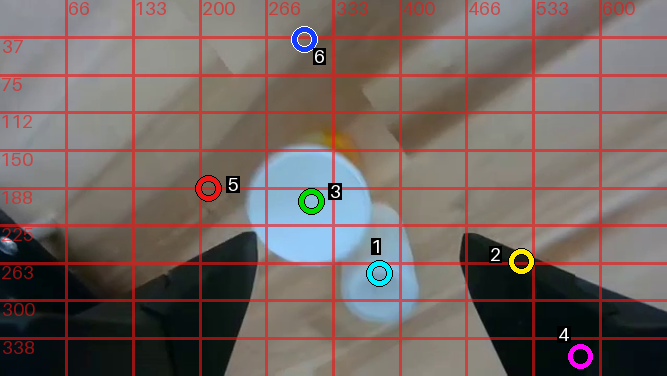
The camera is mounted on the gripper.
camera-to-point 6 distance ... 16.1 cm.
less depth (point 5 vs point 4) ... Point 4.
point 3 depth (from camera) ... 10.8 cm.
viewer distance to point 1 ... 13.2 cm.
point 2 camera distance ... 8.3 cm.
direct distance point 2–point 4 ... 2.4 cm.
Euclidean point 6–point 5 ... 9.4 cm.
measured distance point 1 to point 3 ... 4.5 cm.
